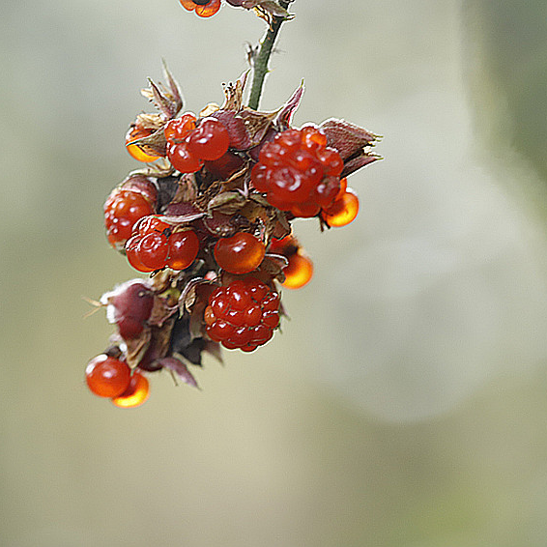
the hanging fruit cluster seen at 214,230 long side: 4.4 cm.
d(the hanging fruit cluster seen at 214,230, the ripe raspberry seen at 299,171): 1.3 cm.
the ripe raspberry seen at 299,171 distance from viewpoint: 9.9 cm.
